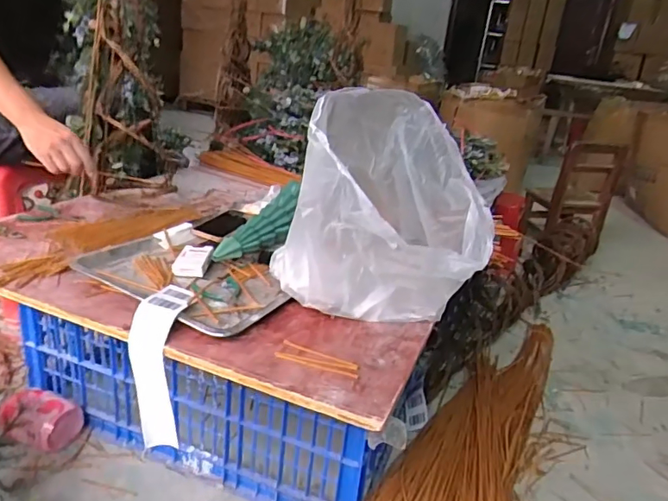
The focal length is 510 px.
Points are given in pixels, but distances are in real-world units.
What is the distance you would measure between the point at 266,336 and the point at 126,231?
1.507ft

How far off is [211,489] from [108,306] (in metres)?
0.506

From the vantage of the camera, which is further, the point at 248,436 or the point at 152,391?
the point at 248,436

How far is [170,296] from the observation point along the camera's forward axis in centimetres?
82.2

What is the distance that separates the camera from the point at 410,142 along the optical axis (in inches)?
31.73

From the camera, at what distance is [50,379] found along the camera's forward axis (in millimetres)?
1216

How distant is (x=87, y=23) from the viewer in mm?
1282

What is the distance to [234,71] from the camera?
267.3cm

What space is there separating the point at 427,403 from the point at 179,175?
1018mm

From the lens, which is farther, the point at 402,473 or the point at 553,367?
the point at 553,367

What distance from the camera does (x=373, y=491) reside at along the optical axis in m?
1.082

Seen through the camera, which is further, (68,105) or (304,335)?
(68,105)

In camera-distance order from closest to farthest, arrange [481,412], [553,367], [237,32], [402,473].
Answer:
[402,473] → [481,412] → [553,367] → [237,32]

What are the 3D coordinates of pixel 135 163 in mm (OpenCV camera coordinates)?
(-562, -246, 1448)

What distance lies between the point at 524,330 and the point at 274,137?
130.2cm

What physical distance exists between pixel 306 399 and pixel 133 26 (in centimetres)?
111.2

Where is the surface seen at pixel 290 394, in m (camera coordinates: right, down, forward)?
(-0.057, 0.187, 0.665)

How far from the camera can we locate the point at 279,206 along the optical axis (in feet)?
3.623

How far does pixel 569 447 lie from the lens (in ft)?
4.853

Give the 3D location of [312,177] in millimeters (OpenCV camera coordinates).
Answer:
(-31, -106, 741)

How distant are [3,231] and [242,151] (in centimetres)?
95.5

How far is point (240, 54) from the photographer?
2702mm

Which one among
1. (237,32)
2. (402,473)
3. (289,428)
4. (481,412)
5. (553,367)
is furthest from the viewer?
(237,32)
